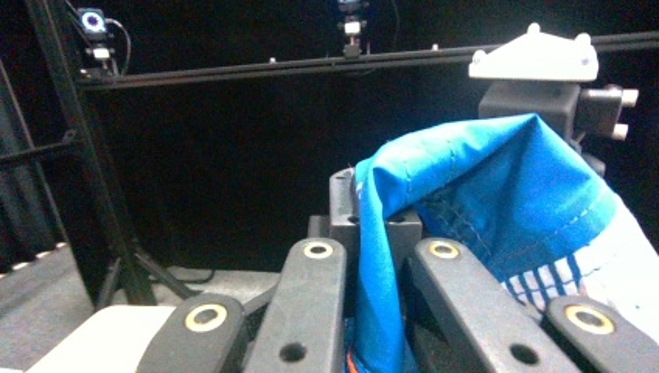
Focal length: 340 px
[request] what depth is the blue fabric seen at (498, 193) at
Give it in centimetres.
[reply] 10.4 centimeters
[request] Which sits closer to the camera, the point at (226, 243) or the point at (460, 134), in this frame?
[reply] the point at (460, 134)
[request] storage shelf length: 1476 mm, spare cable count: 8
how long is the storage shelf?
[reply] the storage shelf is 1476 mm long.
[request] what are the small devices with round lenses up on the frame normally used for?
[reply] they look like cameras, which are used for capturing images or video.
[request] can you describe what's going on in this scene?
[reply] a dark grey gripper is in the foreground with a blue and white piece of cloth bunched up between its fingers. behind it there's a black backdrop and a dark metal frame with small cameras mounted on it, and a grey floor shows on the left.
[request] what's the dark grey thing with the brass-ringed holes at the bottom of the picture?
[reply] a robot gripper
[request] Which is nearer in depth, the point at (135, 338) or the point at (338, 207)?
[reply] the point at (338, 207)
